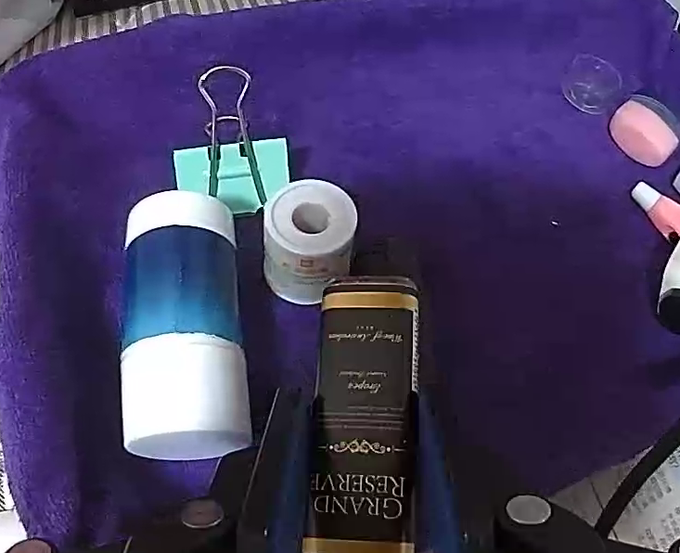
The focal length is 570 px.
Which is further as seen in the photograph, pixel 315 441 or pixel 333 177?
pixel 333 177

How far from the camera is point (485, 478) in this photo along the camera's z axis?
0.09 metres

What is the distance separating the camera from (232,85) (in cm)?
23.0

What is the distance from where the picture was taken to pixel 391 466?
0.11m

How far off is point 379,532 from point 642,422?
4.87 inches

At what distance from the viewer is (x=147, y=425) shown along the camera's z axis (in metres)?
0.14

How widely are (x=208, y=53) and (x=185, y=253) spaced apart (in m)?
0.11

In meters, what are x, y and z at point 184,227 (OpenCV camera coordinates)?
(-0.046, -0.014, 0.162)

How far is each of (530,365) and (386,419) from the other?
3.54 inches

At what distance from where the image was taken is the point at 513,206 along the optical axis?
0.22m

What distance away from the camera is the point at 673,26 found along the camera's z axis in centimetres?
25.4

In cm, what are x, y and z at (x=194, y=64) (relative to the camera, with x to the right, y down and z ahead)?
(-6.1, -8.7, 22.0)

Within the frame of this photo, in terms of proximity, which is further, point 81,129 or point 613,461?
point 81,129

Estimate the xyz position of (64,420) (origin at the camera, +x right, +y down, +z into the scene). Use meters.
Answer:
(-0.074, 0.039, 0.137)

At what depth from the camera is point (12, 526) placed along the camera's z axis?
145 mm

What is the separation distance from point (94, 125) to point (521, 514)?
204mm

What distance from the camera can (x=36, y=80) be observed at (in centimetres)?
19.4

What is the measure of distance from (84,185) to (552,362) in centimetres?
18.1

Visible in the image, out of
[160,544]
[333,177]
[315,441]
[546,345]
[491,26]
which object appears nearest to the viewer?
[160,544]

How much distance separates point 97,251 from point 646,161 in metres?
0.24

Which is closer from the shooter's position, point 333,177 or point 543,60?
point 333,177

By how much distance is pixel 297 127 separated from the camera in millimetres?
232

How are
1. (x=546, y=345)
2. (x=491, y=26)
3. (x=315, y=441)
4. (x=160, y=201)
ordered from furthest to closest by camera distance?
(x=491, y=26)
(x=546, y=345)
(x=160, y=201)
(x=315, y=441)
